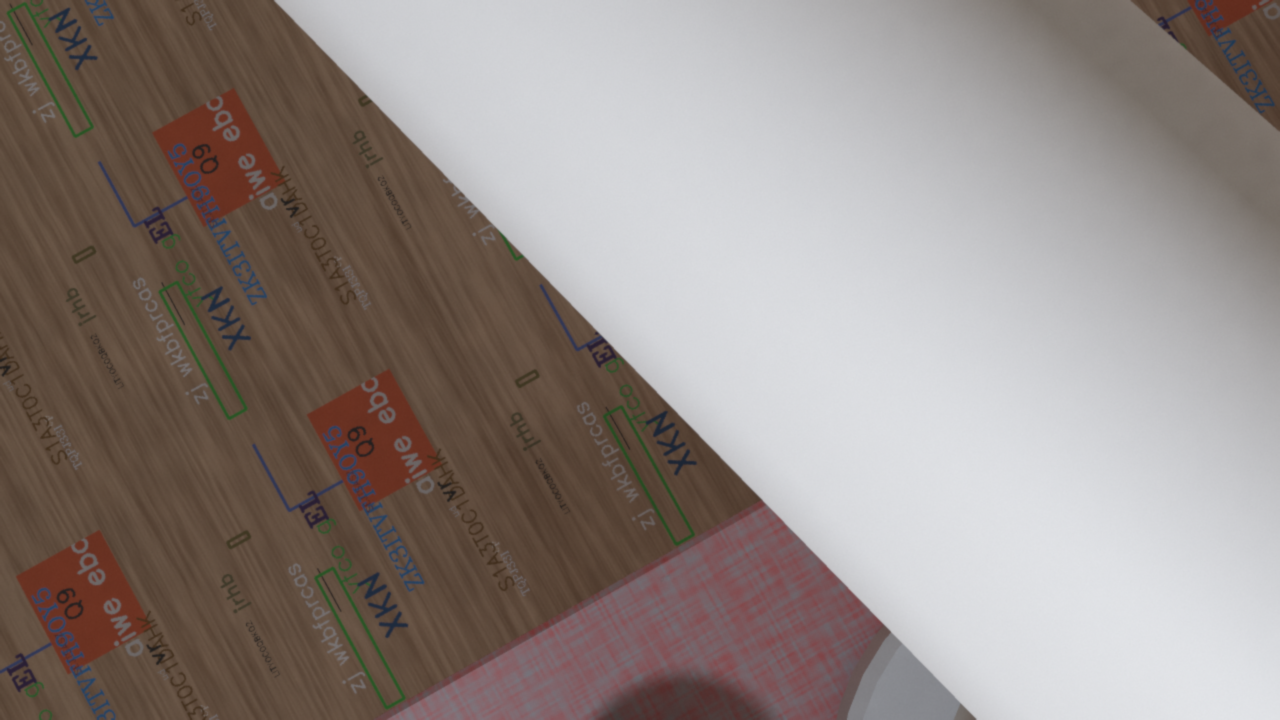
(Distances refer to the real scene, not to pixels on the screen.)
The distance from point column 920, row 334 to point column 93, row 613 is 1.318 m.
The depth of point column 1169, row 640 is 0.223 m.
The depth of point column 523, row 278 is 1.492 m.
